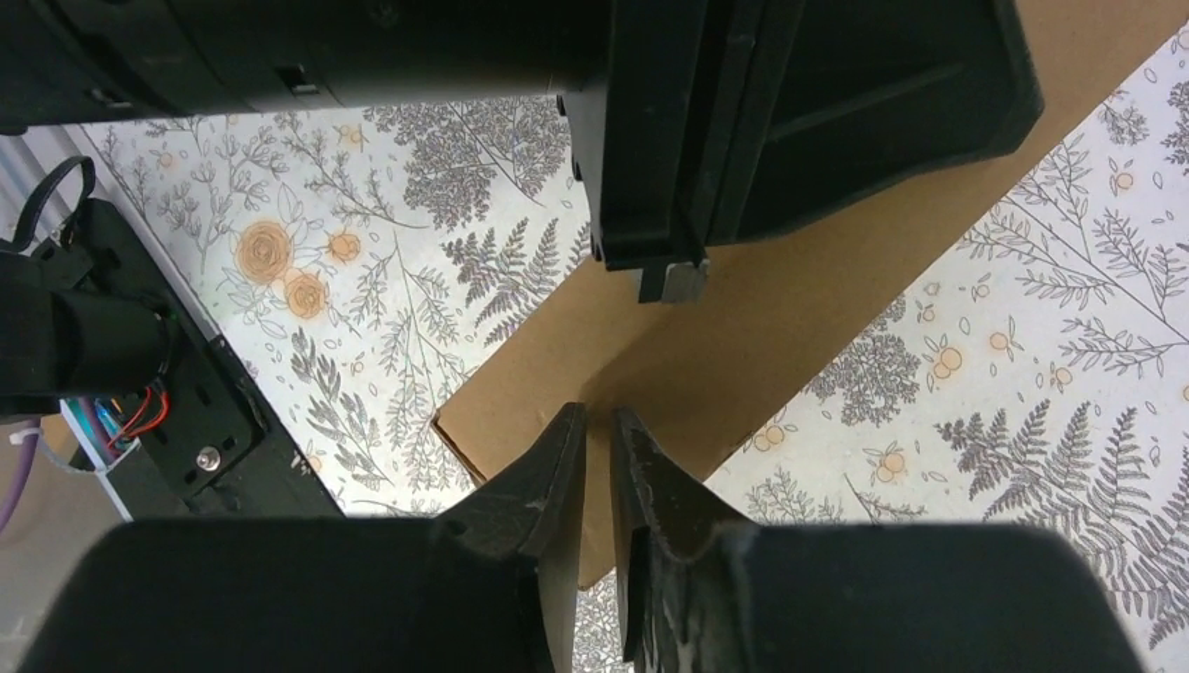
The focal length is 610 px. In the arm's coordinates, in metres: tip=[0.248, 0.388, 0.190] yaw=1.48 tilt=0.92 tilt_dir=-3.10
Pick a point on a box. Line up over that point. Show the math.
Box: pixel (704, 363)
Where the gripper would land: (598, 417)
Error right in the picture ~ 0.026 m
Error up in the picture ~ 0.013 m
Picture right, in the arm's axes = (cos(yaw), sin(yaw)) = (cos(1.48), sin(1.48)) = (0.091, 0.996)
Picture up, in the arm's axes = (-sin(yaw), cos(yaw)) = (-0.996, 0.091)
Move = error right * picture right + error up * picture up = 0.026 * (0.091, 0.996) + 0.013 * (-0.996, 0.091) = (-0.011, 0.027) m
Goal = tip + move = (0.248, 0.388) + (-0.011, 0.027) = (0.237, 0.415) m
Length of the move = sqrt((-0.011)**2 + 0.027**2) = 0.029 m
Lined up already (within 0.02 m)? 0.029 >= 0.02, so no
